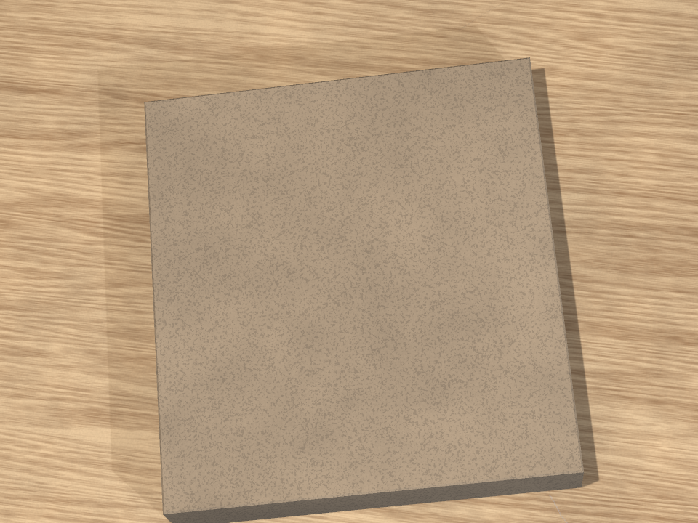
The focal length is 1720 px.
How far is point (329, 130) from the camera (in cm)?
76.3
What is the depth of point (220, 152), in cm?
76.4
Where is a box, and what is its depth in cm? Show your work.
Position in the image: (356, 296)
Edge pixels: (332, 80), (374, 508)
Apparent size = √((374 - 332)² + (508 - 80)²) = 430 px
Actual size ≈ 19.1 cm
Distance from the camera = focal length × actual size / apparent size = 1720 × 19.1 / 430 = 76.4 cm
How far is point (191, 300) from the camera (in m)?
0.742
